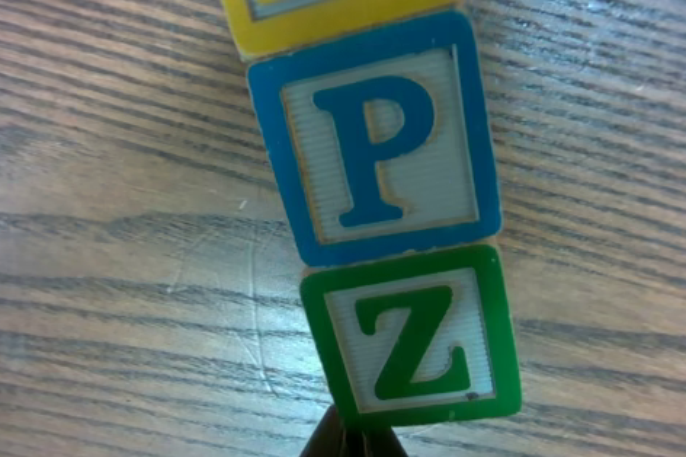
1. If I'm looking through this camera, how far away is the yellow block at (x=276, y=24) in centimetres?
6.1 cm
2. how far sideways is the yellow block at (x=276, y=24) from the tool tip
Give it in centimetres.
left: 0.9 cm
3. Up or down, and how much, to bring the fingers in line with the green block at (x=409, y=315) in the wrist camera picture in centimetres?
up: 3.2 cm
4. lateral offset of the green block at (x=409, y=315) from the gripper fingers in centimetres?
right: 0.9 cm
